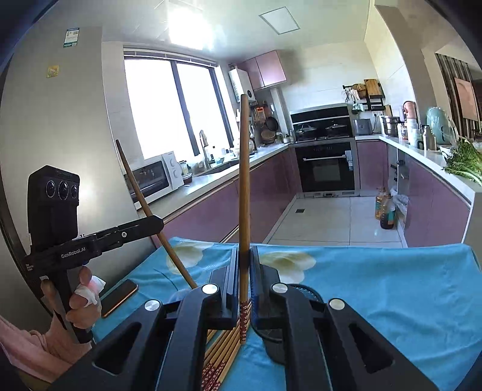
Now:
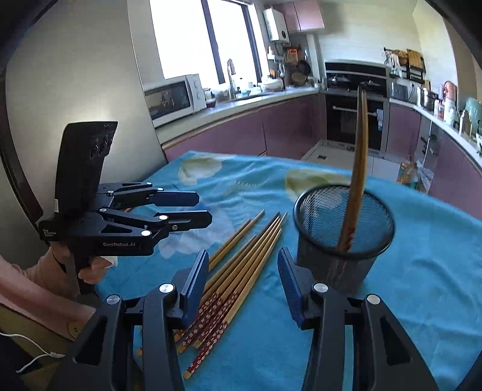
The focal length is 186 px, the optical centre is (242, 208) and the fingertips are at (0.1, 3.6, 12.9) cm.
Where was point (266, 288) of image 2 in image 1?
[245, 357]
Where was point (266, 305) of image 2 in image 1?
[247, 369]
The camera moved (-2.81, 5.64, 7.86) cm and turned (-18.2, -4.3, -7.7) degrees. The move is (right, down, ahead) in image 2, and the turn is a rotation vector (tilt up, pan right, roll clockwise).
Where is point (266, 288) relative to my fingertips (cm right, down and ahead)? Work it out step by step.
Match in image 1: (245, 357)
Lens distortion: too large to triangulate
Depth by eye ≈ 19.0 cm
Right of the camera ≈ 2.6 cm
Down from the camera ≈ 8.9 cm
Offset = (right, down, depth) − fingertips = (2.6, 8.9, 19.0) − (0.1, 3.6, 12.9) = (2.5, 5.3, 6.1) cm
Is that point where the fingertips would close? no
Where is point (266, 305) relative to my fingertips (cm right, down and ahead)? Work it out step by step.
Match in image 1: (247, 369)
Lens distortion: too large to triangulate
Depth by eye ≈ 17.4 cm
Right of the camera ≈ 2.5 cm
Down from the camera ≈ 10.2 cm
Offset = (right, down, depth) − fingertips = (2.5, 10.2, 17.4) − (0.1, 3.6, 12.9) = (2.4, 6.6, 4.5) cm
Is that point where the fingertips would close? no
